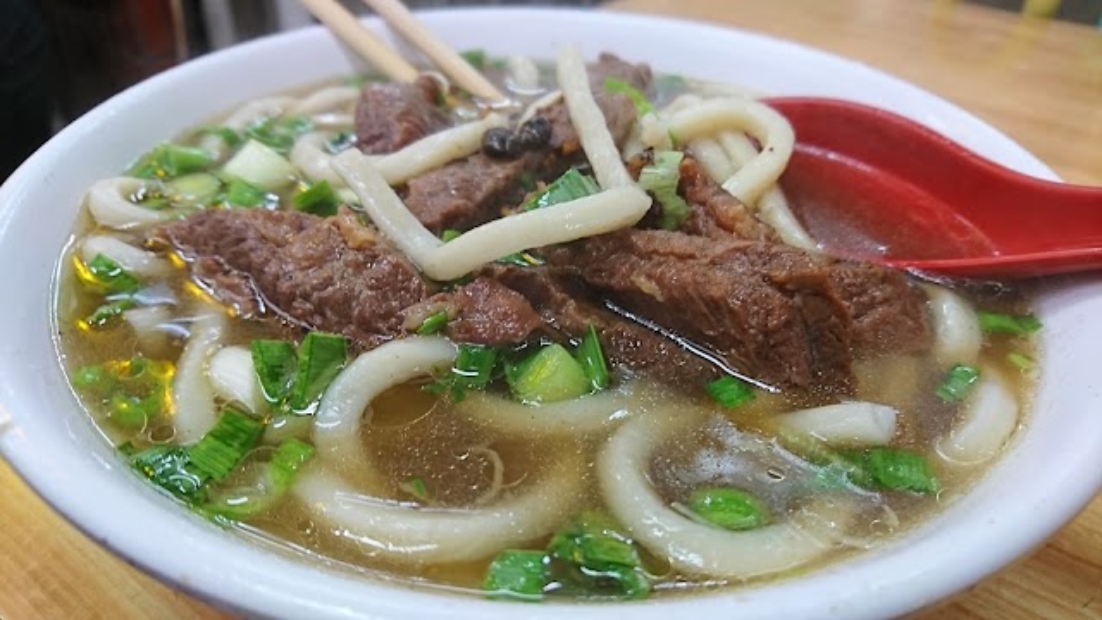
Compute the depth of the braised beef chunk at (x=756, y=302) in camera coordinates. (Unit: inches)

9.8

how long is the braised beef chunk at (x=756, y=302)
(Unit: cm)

7.0

